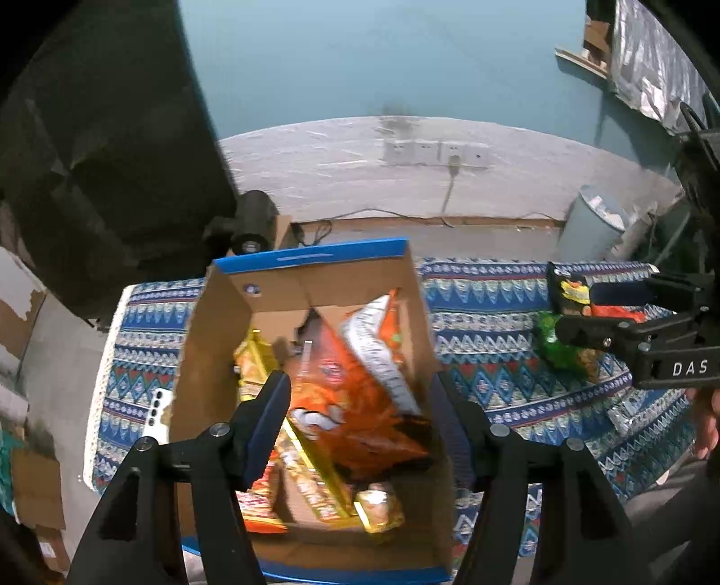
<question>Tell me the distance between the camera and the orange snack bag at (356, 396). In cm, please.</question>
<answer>22.0</answer>
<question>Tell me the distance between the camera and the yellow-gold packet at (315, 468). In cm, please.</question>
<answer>21.0</answer>
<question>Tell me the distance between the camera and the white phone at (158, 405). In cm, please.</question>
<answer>30.3</answer>
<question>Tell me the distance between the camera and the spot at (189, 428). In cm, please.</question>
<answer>20.4</answer>
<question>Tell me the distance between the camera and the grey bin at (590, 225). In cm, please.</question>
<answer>65.9</answer>
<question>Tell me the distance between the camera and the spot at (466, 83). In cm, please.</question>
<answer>53.4</answer>
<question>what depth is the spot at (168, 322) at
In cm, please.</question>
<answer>36.8</answer>
